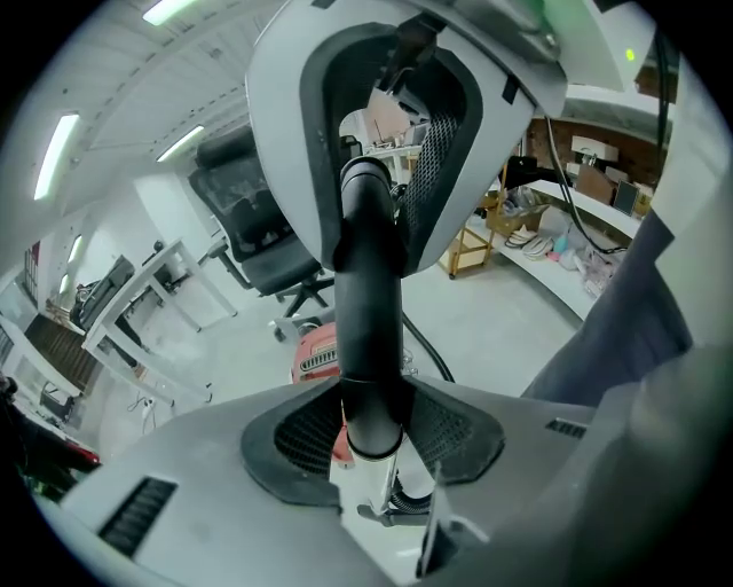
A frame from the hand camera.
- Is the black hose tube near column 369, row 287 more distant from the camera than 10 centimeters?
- No.
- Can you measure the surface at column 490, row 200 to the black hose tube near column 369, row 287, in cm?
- 108.4 centimeters.
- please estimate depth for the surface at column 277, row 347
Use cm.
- 93.0 centimeters.
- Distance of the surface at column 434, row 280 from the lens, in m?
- 1.066 meters.
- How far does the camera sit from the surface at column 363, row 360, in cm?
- 7.9 centimeters.
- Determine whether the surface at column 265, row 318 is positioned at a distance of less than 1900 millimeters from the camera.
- Yes.
